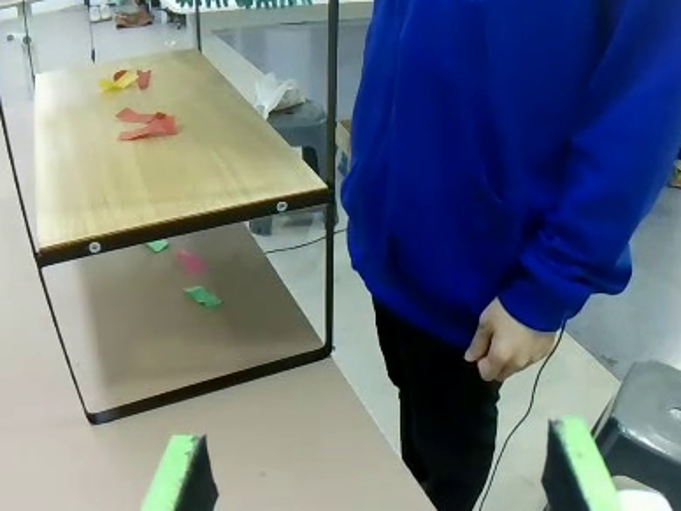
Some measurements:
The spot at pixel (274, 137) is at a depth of 51.0 centimeters.
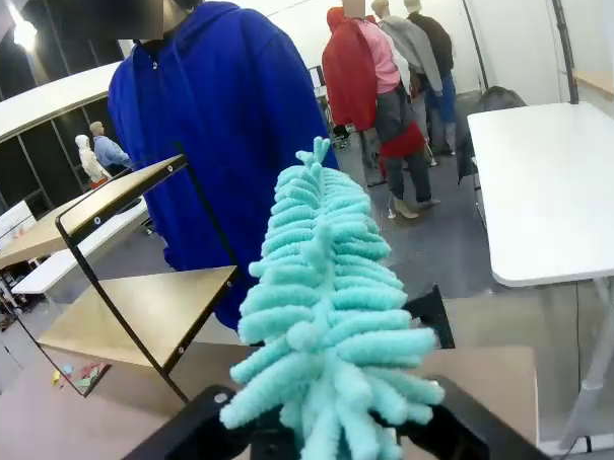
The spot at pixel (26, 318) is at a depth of 363.7 centimeters.
